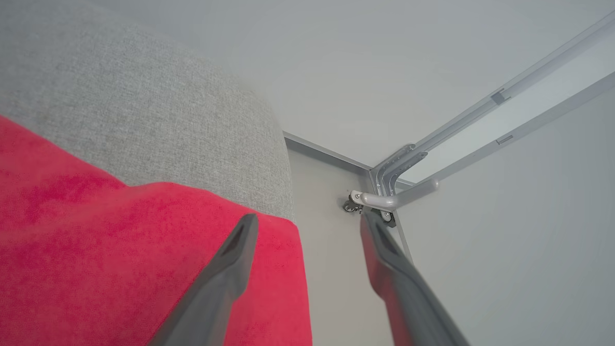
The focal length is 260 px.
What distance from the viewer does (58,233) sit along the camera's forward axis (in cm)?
8.7

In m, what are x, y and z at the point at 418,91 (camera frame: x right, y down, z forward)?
(0.271, -0.197, 0.646)

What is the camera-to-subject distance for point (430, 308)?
0.059 metres

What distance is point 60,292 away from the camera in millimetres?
78

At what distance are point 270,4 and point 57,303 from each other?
0.508 metres

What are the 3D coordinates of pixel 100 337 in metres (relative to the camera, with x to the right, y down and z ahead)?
(-0.072, 0.057, 0.080)

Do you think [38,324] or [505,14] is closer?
[38,324]

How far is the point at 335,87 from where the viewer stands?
0.615m

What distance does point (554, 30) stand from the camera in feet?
1.768

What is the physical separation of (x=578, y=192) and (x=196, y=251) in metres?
0.672

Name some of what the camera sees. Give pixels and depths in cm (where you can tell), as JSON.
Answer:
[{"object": "red garment", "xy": [76, 249], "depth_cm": 8.7}, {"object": "frame joint", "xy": [388, 196]}]

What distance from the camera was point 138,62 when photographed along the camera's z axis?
0.191m

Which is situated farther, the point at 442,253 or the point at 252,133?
the point at 442,253

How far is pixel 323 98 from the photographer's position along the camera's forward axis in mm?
637

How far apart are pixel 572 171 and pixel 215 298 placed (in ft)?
2.291

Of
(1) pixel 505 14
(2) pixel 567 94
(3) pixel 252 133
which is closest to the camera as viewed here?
(3) pixel 252 133

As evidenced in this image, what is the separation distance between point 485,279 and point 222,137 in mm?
625

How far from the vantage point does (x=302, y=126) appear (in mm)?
705
